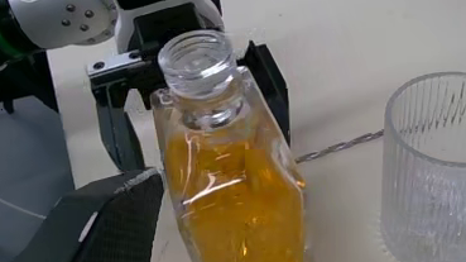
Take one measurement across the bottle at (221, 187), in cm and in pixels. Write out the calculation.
True size ≈ 5.1 cm
Edges: (173, 206), (294, 161)
Size in the image = √((294 - 173)² + (206 - 161)²) = 129 px
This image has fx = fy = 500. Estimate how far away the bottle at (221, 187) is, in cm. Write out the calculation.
Distance from the camera = focal length × true size / size in the image = 500 × 5.1 / 129 = 19.8 cm
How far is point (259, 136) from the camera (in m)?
0.200
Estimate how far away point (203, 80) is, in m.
0.179
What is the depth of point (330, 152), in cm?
35.3
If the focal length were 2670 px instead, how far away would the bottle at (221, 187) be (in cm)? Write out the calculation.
Distance from the camera = focal length × true size / size in the image = 2670 × 5.1 / 129 = 105.6 cm
